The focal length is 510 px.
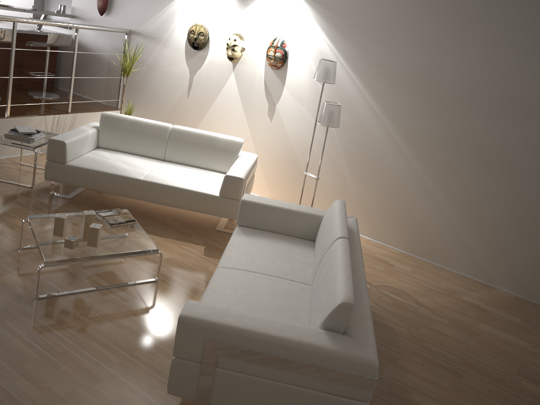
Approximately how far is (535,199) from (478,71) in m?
1.17

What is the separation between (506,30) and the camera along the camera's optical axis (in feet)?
13.3

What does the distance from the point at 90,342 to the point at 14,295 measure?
669 mm

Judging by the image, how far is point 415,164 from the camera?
15.4 ft

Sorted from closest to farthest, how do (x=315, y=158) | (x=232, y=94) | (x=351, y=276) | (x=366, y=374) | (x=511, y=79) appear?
(x=366, y=374)
(x=351, y=276)
(x=511, y=79)
(x=315, y=158)
(x=232, y=94)

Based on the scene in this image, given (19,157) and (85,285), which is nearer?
(85,285)

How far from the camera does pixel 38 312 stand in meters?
3.14

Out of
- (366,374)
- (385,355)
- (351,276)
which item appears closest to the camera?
(366,374)

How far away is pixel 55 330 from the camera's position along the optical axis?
3.02 metres

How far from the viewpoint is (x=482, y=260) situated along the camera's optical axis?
459 centimetres

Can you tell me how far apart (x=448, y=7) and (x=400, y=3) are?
1.45 feet

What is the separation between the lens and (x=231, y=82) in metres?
5.57

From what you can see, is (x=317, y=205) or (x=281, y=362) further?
(x=317, y=205)

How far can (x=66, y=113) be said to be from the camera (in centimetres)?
586

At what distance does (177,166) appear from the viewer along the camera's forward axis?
4.89 metres

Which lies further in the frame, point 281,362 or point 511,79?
point 511,79

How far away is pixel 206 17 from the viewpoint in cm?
556

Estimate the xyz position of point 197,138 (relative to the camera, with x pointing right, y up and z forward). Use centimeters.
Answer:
(-72, 62, 494)

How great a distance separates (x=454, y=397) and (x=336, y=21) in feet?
11.0

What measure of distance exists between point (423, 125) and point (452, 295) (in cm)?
147

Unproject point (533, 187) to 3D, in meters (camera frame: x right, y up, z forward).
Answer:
(2.20, 0.12, 4.23)

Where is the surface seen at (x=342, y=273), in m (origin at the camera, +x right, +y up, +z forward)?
(0.37, -0.35, 2.64)

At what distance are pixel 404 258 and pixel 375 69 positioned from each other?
179cm
